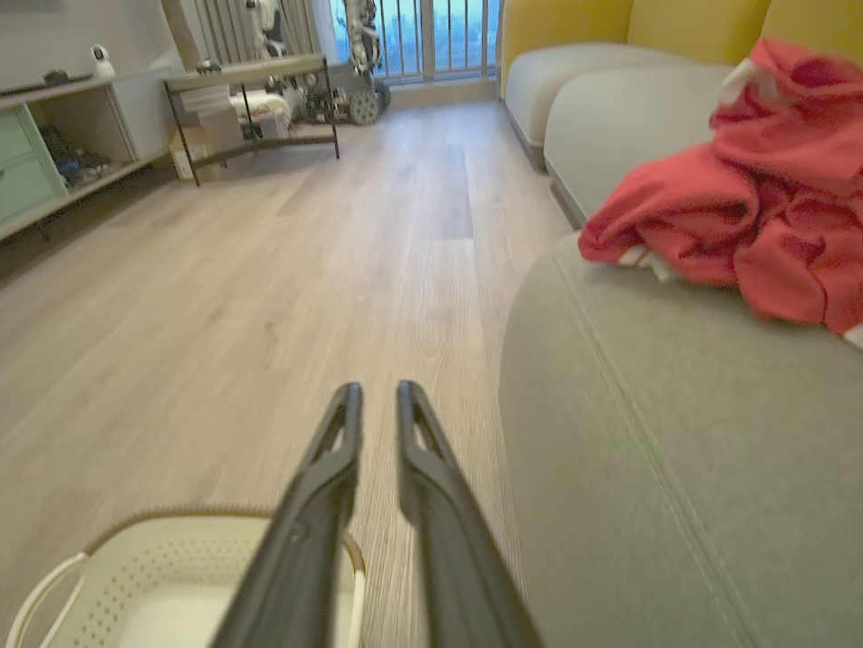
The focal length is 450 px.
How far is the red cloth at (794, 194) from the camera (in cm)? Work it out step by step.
Physical span ≈ 16.1 cm
Edge pixels: (756, 312), (839, 58)
Apparent span = √((839 - 756)² + (312 - 58)²) = 267 px
Distance from the camera = focal length × physical span / apparent span = 450 × 16.1 / 267 = 27.1 cm
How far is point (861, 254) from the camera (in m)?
0.26
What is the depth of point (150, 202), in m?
2.09
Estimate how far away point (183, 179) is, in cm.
236.3
